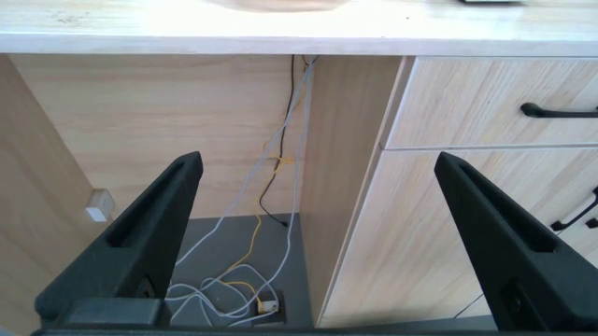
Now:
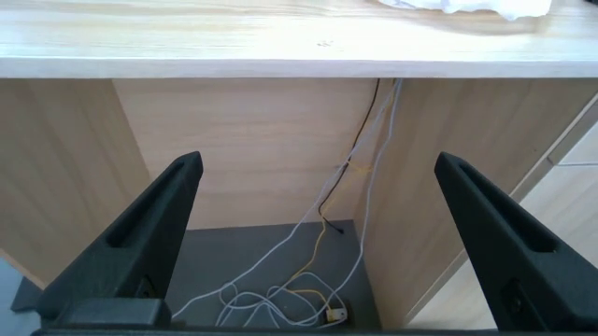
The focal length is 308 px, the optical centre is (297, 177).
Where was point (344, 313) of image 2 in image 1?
[276, 305]
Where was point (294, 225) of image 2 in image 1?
[238, 217]
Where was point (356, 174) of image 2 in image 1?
[291, 166]
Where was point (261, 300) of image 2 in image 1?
[193, 291]
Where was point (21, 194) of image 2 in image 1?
out of view
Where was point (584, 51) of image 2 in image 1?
[344, 27]
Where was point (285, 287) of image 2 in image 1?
[219, 279]
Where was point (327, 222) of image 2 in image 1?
[269, 215]
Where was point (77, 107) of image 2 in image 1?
out of view
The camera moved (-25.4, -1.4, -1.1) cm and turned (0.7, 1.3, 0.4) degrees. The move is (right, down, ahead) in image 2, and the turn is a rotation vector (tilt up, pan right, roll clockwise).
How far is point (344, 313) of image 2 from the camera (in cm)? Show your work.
In image 1: (276, 305)
Lens distortion: small
With the camera's turn undone = (276, 305) rotated by (-0.7, -1.3, -0.4) degrees = (270, 310)
Disparity in x = 270 - 344 = -74 px
Pixels from centre = 270 - 297 = -27 px
Depth = (focal length · move right - pixels from centre · move ahead) / disparity = (308 · (-25.4) - (-27) · (-1.1)) / (-74) = (-7823.2 - 29.7) / (-74) = -7852.9 / (-74) = 106.1 cm
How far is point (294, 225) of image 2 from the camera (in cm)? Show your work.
In image 1: (238, 217)
Lens distortion: small
With the camera's turn undone = (238, 217) rotated by (-0.7, -1.3, -0.4) degrees = (231, 221)
Disparity in x = 231 - 294 = -63 px
Pixels from centre = 231 - 297 = -66 px
Depth = (focal length · move right - pixels from centre · move ahead) / disparity = (308 · (-25.4) - (-66) · (-1.1)) / (-63) = (-7823.2 - 72.6) / (-63) = -7895.8 / (-63) = 125.3 cm
